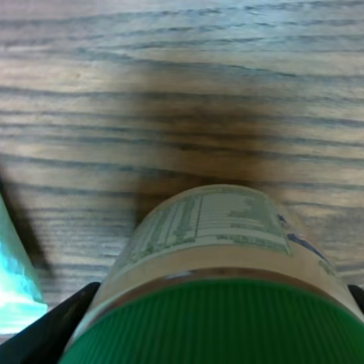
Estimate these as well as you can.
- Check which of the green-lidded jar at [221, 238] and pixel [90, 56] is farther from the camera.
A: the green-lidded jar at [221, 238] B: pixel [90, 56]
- B
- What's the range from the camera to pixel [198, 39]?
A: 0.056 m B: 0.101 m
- B
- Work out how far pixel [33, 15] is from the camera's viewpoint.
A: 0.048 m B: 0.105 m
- B
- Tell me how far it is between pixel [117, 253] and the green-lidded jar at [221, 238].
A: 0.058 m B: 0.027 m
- A
